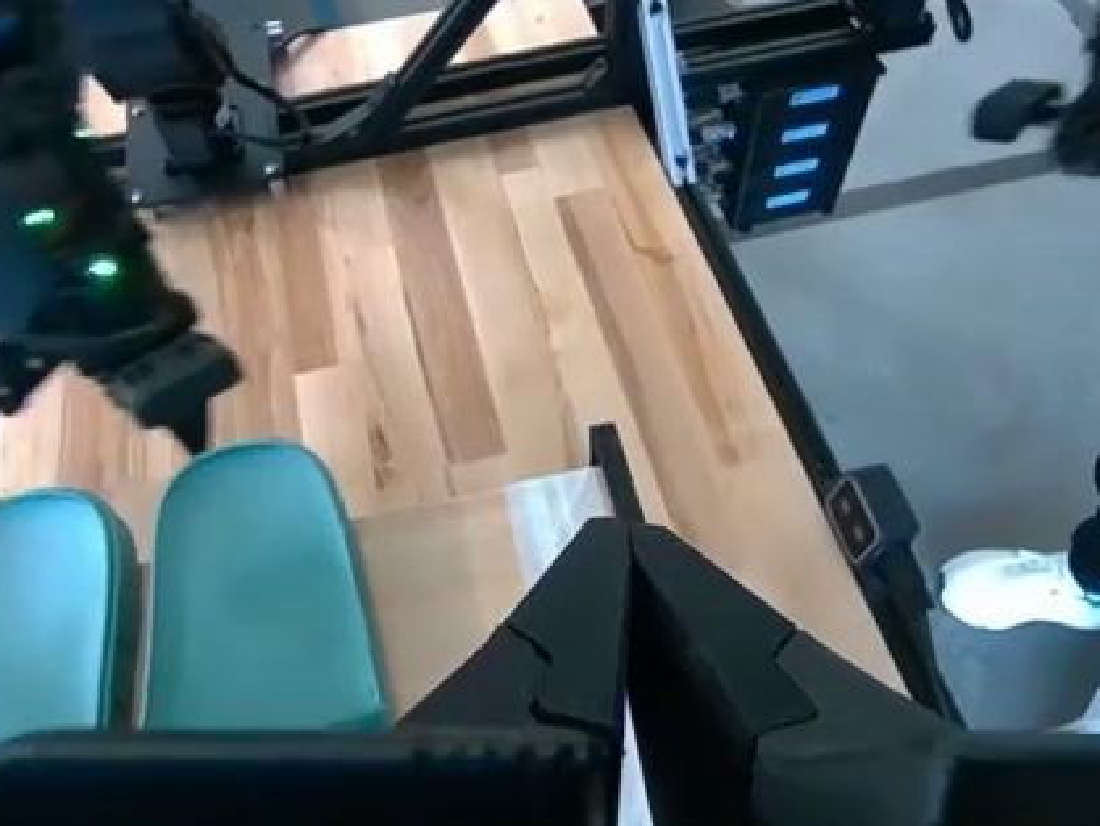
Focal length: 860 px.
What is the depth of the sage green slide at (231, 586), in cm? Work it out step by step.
Real span ≈ 8.4 cm
Endpoints: (153, 586), (364, 586)
Span in the image = 364 - 153 = 211 px
Distance from the camera = focal length · real span / span in the image = 860 · 8.4 / 211 = 34.2 cm
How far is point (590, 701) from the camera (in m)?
0.062
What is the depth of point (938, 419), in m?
1.515
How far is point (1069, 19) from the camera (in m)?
2.098
